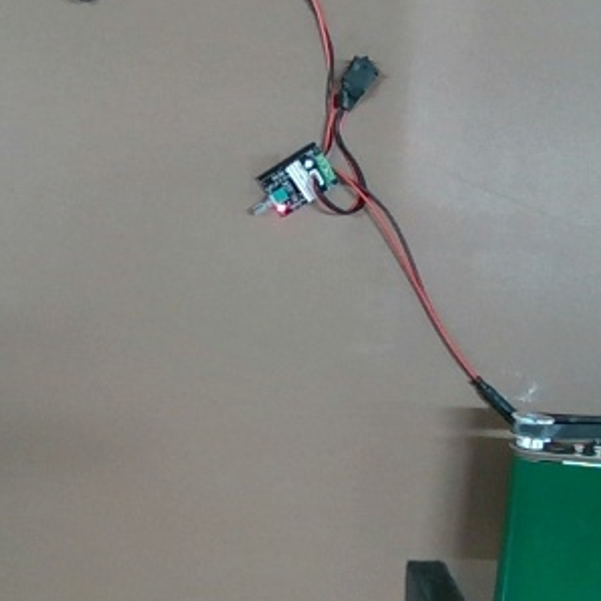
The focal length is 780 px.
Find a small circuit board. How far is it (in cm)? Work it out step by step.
Position in the image: (292, 183)
Endpoints: (251, 210), (328, 162)
Size in the image = √((328 − 251)² + (210 − 162)²) = 91 px
Actual size ≈ 6.6 cm
Depth = focal length × actual size / size in the image = 780 × 6.6 / 91 = 56.6 cm
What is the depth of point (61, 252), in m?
0.58
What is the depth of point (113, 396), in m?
0.58
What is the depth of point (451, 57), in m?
0.57
